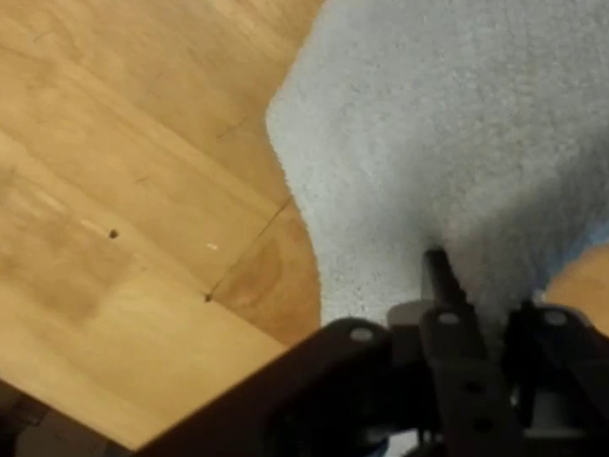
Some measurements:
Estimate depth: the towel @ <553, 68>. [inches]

5.9

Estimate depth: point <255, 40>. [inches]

11.6

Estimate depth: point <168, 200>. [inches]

13.6

